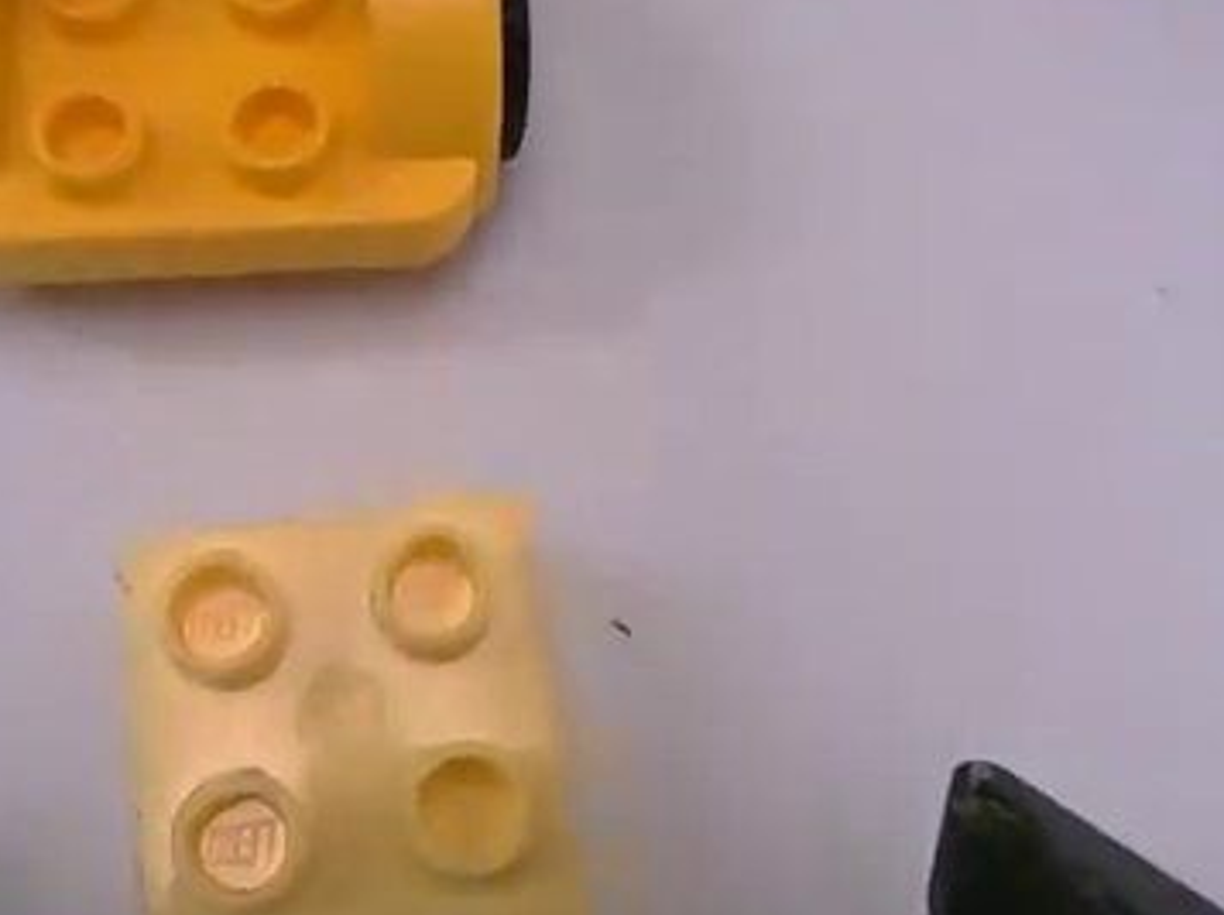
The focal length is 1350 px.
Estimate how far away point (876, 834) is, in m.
0.119
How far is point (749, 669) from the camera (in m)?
0.124
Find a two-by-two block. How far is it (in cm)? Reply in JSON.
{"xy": [361, 837], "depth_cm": 9.8}
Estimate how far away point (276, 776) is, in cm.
9.7
